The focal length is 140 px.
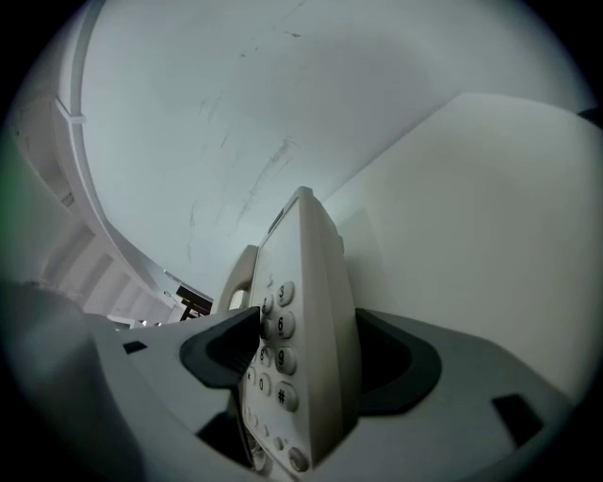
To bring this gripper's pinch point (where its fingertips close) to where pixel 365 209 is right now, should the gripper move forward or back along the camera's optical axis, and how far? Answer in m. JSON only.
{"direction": "forward", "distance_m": 0.083}

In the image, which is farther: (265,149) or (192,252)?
(192,252)

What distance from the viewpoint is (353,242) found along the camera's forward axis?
0.575ft

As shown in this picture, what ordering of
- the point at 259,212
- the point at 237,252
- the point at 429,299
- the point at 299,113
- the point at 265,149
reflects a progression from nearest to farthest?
the point at 429,299, the point at 299,113, the point at 265,149, the point at 259,212, the point at 237,252

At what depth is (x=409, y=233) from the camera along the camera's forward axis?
0.119 metres

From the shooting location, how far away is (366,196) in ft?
0.665

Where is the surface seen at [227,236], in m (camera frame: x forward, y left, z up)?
(0.472, 0.269, 0.009)

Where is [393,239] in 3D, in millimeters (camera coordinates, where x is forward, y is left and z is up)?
(131, -93, 0)

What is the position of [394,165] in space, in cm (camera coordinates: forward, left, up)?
(18.2, -14.1, 11.5)

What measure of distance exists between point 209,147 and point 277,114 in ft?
0.592

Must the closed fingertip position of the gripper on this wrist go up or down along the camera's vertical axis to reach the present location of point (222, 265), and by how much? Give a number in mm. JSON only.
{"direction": "down", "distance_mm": 71}

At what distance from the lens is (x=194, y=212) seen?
0.417 metres

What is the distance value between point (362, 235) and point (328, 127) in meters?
0.203

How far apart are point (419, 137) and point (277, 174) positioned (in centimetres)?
27.7

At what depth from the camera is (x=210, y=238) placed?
50.0 cm

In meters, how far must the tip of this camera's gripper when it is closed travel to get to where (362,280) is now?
0.075

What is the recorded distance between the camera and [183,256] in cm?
67.6

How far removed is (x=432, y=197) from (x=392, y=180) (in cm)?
7.3

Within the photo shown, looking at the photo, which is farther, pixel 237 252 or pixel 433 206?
pixel 237 252

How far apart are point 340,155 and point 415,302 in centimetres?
26.3

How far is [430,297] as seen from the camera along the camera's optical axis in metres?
0.079

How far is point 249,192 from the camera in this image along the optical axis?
33.7cm

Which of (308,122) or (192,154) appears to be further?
(192,154)

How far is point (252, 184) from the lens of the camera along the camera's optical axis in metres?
0.319

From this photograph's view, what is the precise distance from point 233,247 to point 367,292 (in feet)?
1.656

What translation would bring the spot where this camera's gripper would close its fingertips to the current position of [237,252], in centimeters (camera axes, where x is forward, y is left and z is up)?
(42.2, 24.8, 0.0)

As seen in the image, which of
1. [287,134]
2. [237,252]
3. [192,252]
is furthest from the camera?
[192,252]
